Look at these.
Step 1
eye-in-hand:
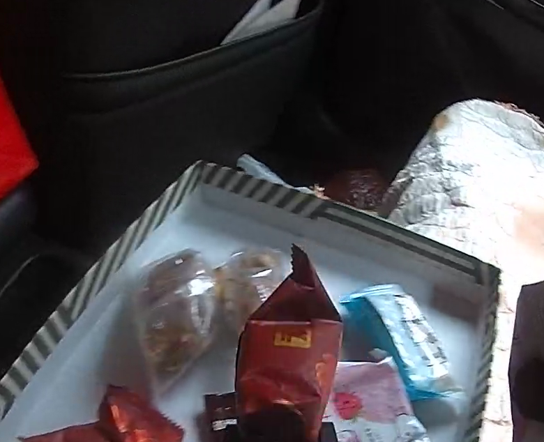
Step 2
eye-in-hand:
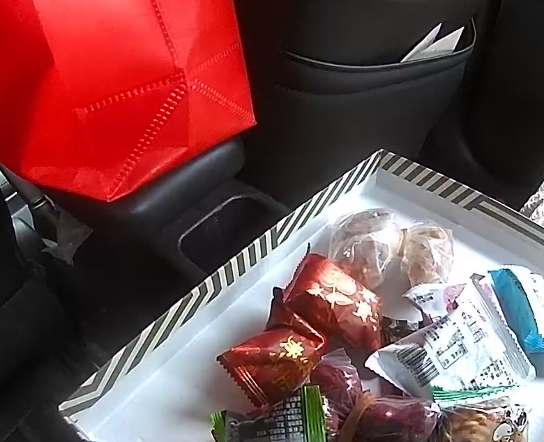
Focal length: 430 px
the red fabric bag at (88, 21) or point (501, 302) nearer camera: The red fabric bag at (88, 21)
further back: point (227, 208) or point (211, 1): Point (227, 208)
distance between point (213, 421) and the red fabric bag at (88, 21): 22 centimeters
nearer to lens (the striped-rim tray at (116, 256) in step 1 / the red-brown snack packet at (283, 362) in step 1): The red-brown snack packet
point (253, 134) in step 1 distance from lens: 50 centimeters
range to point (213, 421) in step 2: 20 centimeters
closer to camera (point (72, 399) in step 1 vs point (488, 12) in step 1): Point (72, 399) in step 1
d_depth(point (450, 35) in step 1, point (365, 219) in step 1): 31 centimeters
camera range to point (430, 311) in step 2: 23 centimeters
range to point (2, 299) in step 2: 39 centimeters
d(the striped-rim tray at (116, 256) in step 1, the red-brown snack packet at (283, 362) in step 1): 17 centimeters
